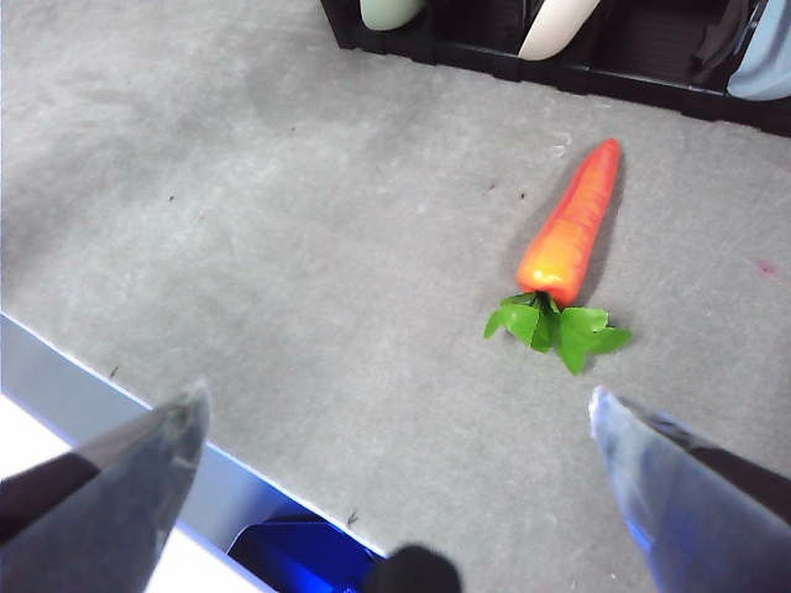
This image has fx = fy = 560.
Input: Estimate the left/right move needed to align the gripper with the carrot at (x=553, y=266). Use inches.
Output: 3.5 inches right
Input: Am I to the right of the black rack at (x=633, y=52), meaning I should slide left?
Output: no
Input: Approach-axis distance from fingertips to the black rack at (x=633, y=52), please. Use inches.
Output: 14.0 inches
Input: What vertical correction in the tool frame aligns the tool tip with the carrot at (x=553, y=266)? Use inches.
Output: 1.3 inches down
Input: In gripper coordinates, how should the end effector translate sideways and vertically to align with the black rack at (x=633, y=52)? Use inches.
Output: 7.0 inches right, 3.6 inches up
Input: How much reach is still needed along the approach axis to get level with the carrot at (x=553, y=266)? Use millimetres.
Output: 205 millimetres
